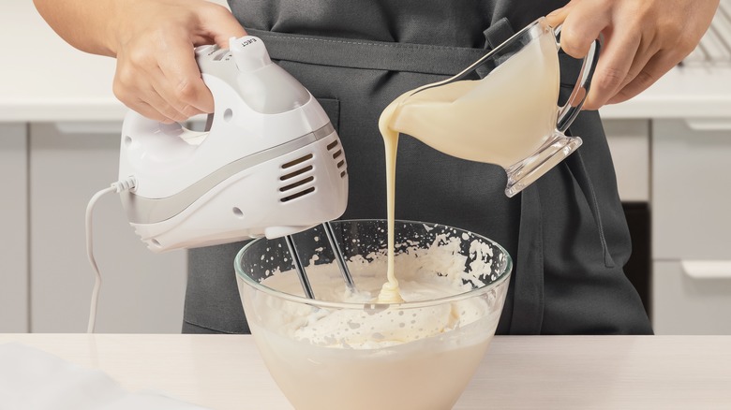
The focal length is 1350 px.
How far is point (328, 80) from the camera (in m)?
1.317
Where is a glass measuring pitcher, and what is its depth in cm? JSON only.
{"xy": [499, 108], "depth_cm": 104.9}
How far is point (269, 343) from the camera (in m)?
1.069
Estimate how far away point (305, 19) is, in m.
1.309
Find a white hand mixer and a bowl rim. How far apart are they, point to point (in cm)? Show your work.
White hand mixer: pixel (232, 165), depth ≈ 109.6 cm
Bowl rim: pixel (376, 304), depth ≈ 101.3 cm
Offset in the image plane ≈ 15.8 cm
Depth offset = 109.6 - 101.3 = 8.3 cm
Total distance = √(offset in the image plane² + depth offset²) = √(15.8² + 8.3²) = 17.8 cm
